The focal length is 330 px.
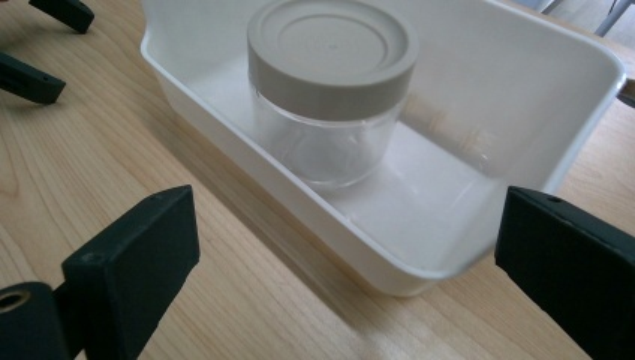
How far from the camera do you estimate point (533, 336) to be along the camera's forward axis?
163 mm

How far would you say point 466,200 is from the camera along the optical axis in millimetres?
206

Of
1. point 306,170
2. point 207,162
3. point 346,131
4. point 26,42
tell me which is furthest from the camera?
point 26,42

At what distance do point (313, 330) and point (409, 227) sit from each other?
80mm

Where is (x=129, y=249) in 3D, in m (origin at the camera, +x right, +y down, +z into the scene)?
(-0.036, 0.013, 0.062)

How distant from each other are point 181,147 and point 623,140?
33.5 cm

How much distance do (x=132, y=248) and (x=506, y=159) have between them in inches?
8.49

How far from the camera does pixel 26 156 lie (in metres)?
0.208

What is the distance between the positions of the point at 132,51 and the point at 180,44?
3.47 inches

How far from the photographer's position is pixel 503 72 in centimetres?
18.9

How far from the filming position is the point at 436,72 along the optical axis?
217 millimetres

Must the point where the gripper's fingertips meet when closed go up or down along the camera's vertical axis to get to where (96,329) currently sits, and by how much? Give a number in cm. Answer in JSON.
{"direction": "down", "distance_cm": 2.1}

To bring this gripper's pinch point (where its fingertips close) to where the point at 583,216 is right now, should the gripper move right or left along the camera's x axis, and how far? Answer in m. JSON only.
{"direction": "right", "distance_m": 0.050}

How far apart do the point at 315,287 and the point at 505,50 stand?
169mm

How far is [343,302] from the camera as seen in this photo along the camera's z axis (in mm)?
166

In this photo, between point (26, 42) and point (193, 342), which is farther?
point (26, 42)

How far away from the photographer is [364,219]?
0.634 feet

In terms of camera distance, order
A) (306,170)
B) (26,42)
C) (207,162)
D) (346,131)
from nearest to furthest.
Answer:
1. (346,131)
2. (306,170)
3. (207,162)
4. (26,42)

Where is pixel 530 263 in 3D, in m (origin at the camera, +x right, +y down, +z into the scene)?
(0.052, 0.020, 0.079)

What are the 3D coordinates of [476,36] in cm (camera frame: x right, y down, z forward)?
(9.4, -8.4, 19.0)

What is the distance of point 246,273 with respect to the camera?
0.564 ft

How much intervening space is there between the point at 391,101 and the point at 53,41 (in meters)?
0.313

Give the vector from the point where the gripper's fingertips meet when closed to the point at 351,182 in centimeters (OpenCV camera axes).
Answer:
(1.0, -0.5, 7.2)

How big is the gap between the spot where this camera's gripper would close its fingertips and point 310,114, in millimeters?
44

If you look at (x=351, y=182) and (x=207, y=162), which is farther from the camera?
(x=207, y=162)

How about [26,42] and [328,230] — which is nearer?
[328,230]

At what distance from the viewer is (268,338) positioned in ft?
0.506
